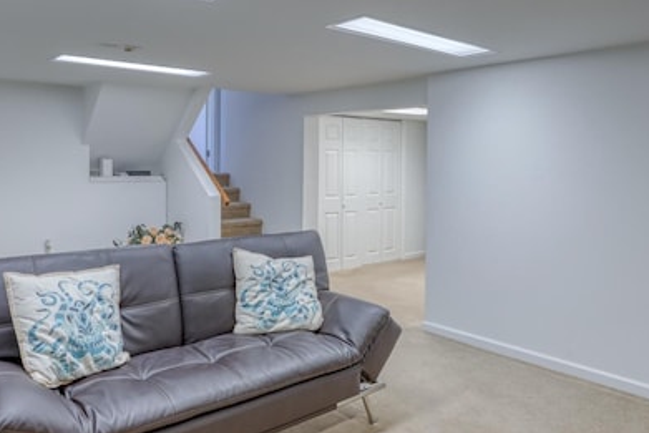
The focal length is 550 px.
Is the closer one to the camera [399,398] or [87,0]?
[87,0]

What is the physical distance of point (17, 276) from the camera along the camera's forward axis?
2324 mm

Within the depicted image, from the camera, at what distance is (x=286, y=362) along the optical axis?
102 inches

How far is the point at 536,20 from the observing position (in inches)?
108

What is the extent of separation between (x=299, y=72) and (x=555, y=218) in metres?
2.20

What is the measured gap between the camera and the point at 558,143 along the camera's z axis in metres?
3.72

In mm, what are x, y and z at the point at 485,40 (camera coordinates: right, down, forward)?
(955, -1049, 3180)

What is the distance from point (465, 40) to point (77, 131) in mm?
4102

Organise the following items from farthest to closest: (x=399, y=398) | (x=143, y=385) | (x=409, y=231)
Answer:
(x=409, y=231) → (x=399, y=398) → (x=143, y=385)

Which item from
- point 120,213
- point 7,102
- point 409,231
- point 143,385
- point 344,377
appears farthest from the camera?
point 409,231

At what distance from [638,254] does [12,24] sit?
3.84 m

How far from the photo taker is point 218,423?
2315 mm

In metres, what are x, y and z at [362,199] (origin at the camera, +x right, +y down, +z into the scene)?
(0.47, -0.22, 6.86)

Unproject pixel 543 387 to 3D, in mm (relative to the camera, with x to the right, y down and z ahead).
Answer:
(1378, 1065, 3587)

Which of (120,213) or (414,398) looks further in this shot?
(120,213)

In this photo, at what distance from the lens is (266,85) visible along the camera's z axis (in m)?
5.18

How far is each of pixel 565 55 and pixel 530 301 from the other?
1.72 metres

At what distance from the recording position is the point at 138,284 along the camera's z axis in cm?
273

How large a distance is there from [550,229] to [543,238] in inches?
3.1

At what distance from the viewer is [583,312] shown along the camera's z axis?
3713mm

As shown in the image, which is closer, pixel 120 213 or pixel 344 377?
pixel 344 377

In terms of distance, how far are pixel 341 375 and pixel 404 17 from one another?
181 cm

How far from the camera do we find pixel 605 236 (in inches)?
140
